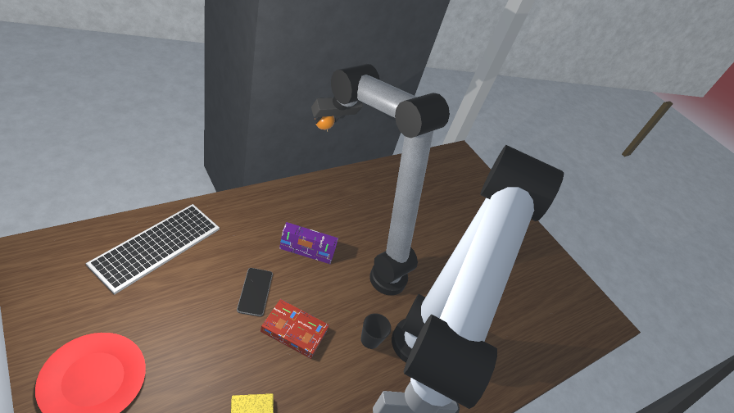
Question: Which of the box @ 308,242 and the plate @ 91,375 is at the greater distance from the camera?
Answer: the box

Question: Determine whether point 382,402 is positioned farther from the camera than the cup @ 375,329. Reply YES or NO.
Answer: NO

Question: Can you tell me which is farther away, point 524,174 or point 96,292?
Answer: point 96,292

Question: what is distance of the keyboard @ 151,248 to the camera
Give it in m.
Answer: roughly 1.4 meters

Question: Compute the depth of point 291,305 in camera coordinates. Give it in m.
Answer: roughly 1.4 meters

Question: Find the depth of point 191,237. Give it in m.
Answer: roughly 1.5 meters

Question: Relative to the camera, is point 417,306 farther off than point 209,242? Reply YES or NO.
Answer: NO

